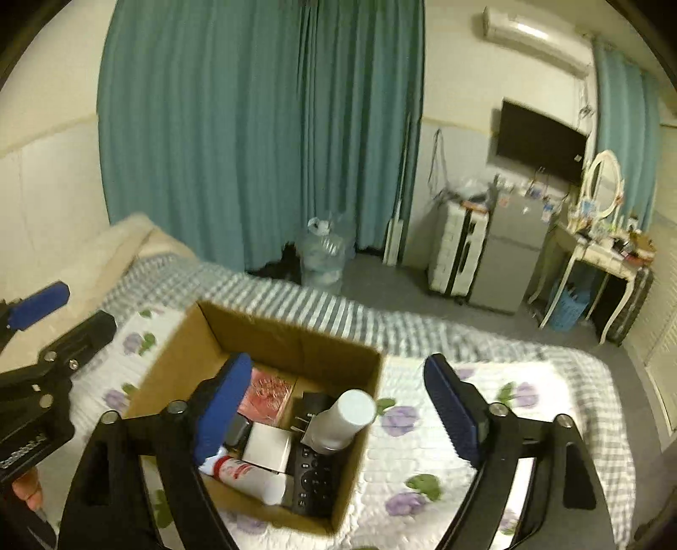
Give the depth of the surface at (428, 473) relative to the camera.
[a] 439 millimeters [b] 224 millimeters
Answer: b
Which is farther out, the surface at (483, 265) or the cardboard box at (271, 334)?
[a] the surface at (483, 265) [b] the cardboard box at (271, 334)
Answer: a
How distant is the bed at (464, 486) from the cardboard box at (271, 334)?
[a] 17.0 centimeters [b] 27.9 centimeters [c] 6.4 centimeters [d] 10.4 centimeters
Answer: b
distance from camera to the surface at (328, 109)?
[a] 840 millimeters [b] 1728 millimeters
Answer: b
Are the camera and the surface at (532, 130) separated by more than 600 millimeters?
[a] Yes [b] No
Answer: a
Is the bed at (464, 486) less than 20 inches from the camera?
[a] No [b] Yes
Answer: b
